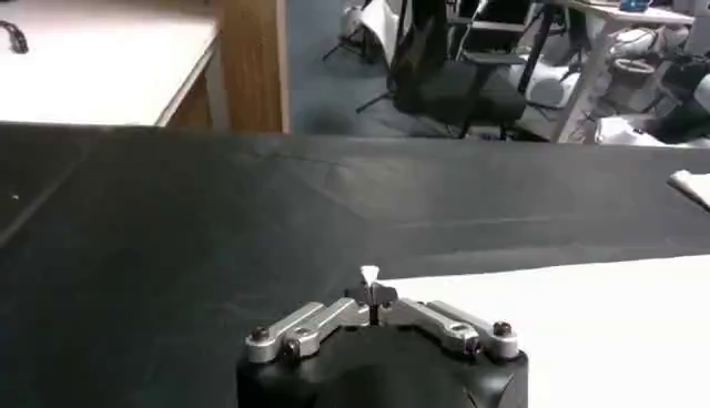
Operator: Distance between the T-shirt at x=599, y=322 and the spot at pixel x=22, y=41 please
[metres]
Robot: 0.762
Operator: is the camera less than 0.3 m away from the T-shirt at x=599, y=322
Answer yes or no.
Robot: yes
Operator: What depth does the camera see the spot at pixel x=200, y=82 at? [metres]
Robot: 0.867
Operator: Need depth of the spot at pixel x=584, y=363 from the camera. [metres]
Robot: 0.211
